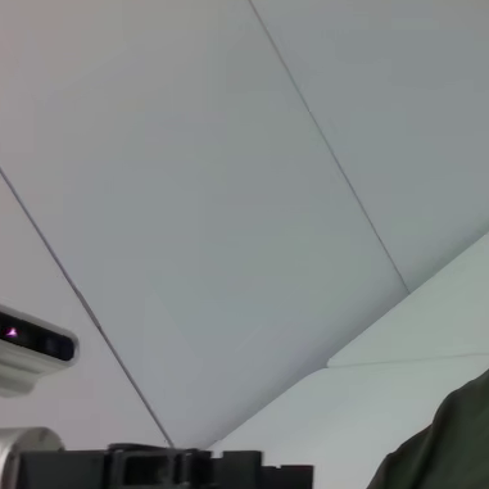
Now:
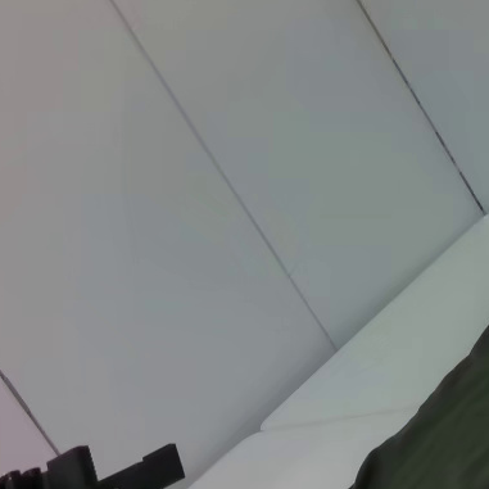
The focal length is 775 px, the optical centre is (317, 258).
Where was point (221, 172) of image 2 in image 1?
[302, 101]
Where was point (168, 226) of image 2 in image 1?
[246, 153]
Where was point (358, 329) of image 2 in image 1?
[432, 274]
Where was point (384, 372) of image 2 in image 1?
[462, 317]
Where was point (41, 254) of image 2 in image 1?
[119, 172]
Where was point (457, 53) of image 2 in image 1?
out of view
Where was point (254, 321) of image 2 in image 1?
[327, 257]
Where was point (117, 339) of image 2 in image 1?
[189, 264]
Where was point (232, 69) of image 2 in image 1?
out of view
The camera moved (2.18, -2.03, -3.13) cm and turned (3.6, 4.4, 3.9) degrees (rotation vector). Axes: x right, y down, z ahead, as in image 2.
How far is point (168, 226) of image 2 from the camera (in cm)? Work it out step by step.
Same point in image 1: (246, 153)
Lens distortion: small
Corrected for the turn = (246, 153) rotated by (-3.6, -4.4, -3.9) degrees = (181, 209)
Disparity in y = 209 - 226 = -17 px
Pixels from centre = 209 - 258 = -49 px
Depth = (focal length × move down - pixels from centre × move ahead) / disparity = (775 × (-2.03) - (-49) × (-3.13)) / (-17) = (-1573.25 - 153.37) / (-17) = -1726.62 / (-17) = 101.6 cm
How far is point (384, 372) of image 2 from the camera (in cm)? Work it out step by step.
Same point in image 1: (462, 317)
Lens distortion: small
Corrected for the turn = (462, 317) rotated by (-3.6, -4.4, -3.9) degrees = (407, 357)
Disparity in x = 407 - 384 = 23 px
Pixels from centre = 407 - 317 = 90 px
Depth = (focal length × move right - pixels from centre × move ahead) / disparity = (775 × 2.18 - 90 × (-3.13)) / 23 = (1689.5 - (-281.7)) / 23 = 1971.2 / 23 = 85.7 cm
